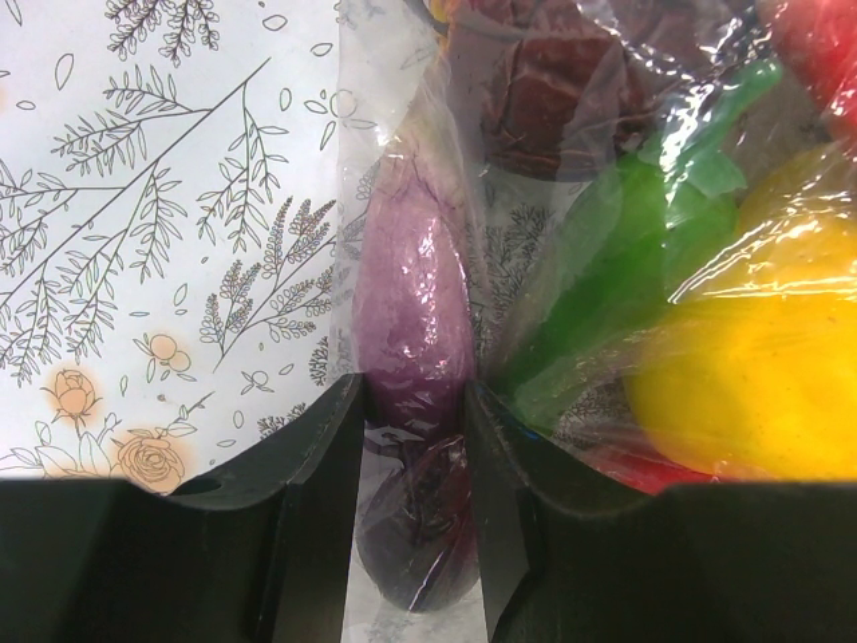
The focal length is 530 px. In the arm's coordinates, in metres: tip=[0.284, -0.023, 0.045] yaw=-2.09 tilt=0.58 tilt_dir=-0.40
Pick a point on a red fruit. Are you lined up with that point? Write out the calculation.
Red fruit: pixel (813, 32)
Spot straight below the gripper: (413, 389)
Gap right in the picture: about 0.074 m
Gap up in the picture: about 0.085 m
Picture right, in the arm's axes = (cos(yaw), sin(yaw)) = (cos(-2.09), sin(-2.09)) = (-0.496, -0.868)
Picture up, in the arm's axes = (-sin(yaw), cos(yaw)) = (0.868, -0.496)
Move = gap right * picture right + gap up * picture up = 0.074 * (-0.496, -0.868) + 0.085 * (0.868, -0.496) = (0.037, -0.106) m
Target = tip + move = (0.284, -0.023) + (0.037, -0.106) = (0.321, -0.129) m
Length of the move = sqrt(0.037^2 + (-0.106)^2) = 0.112 m
Lined up (within 0.02 m)? 0.112 >= 0.02, so no
